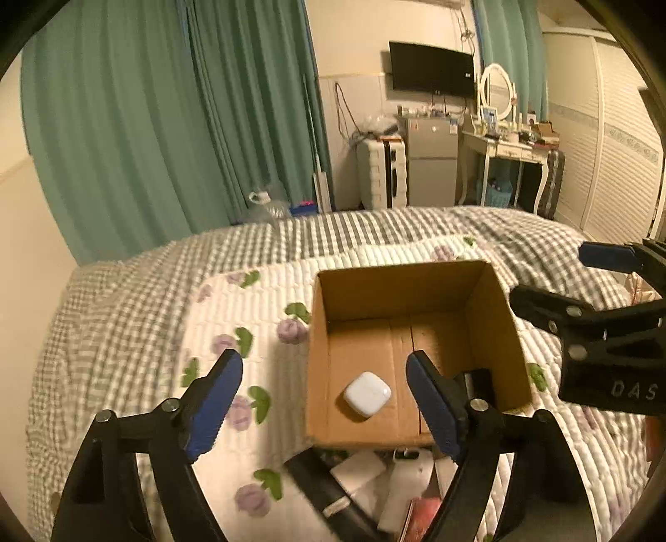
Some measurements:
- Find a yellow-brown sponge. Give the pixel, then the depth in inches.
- I don't see a yellow-brown sponge.
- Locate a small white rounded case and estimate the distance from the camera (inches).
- <367, 393>, 11 inches
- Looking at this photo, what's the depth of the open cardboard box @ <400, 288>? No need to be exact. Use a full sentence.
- From the viewpoint of this photo, the open cardboard box @ <400, 288> is 12 inches away.
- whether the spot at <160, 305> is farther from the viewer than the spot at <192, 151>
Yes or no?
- No.
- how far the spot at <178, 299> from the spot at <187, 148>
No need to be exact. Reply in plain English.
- Straight-line distance, the spot at <178, 299> to the spot at <187, 148>: 59 inches.
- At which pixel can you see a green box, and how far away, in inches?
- I don't see any green box in this image.
